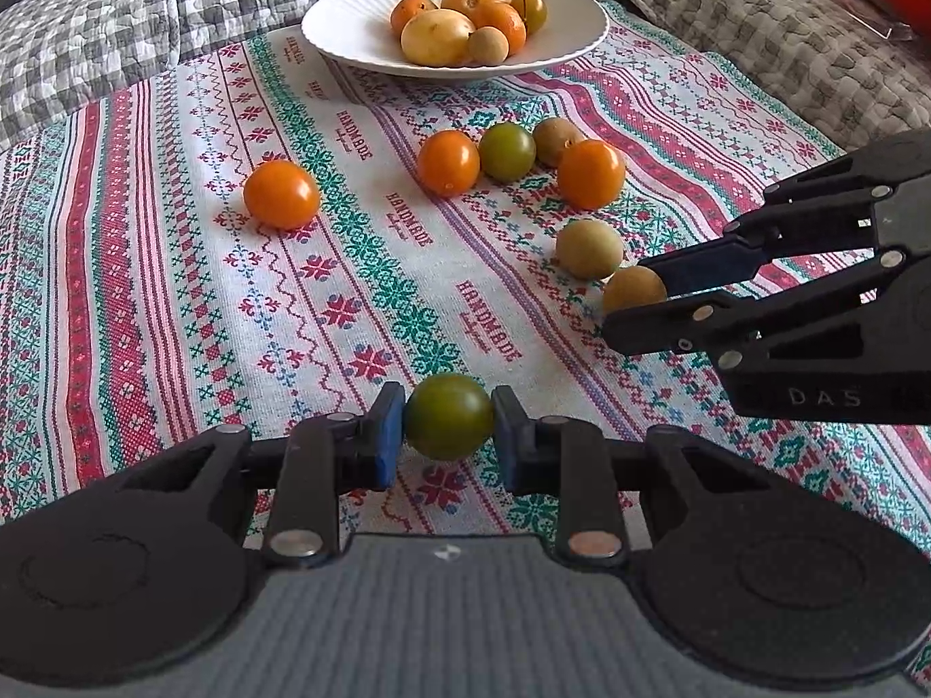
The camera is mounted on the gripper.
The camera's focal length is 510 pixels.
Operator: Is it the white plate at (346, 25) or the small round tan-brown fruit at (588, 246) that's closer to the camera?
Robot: That's the small round tan-brown fruit.
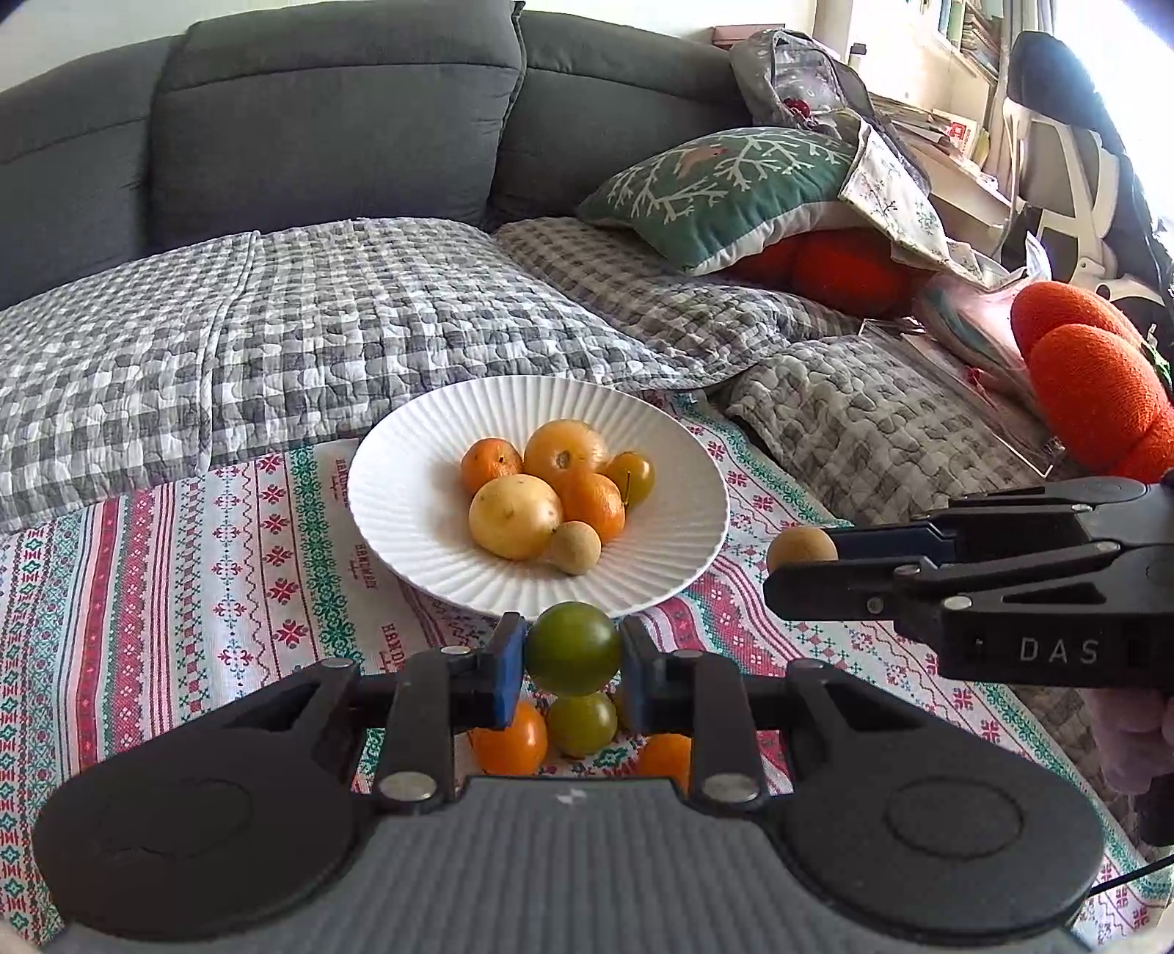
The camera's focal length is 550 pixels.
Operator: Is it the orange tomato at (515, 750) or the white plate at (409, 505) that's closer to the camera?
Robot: That's the orange tomato.
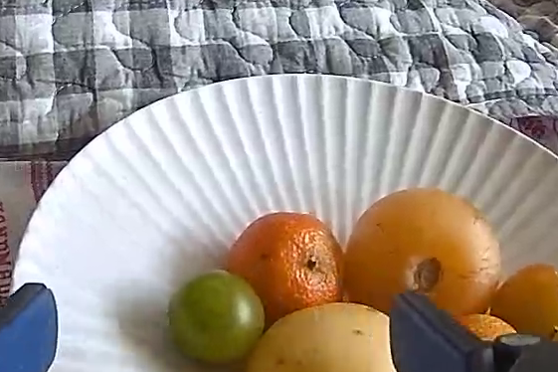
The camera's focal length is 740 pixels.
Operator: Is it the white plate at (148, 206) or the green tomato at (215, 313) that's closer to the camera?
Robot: That's the green tomato.
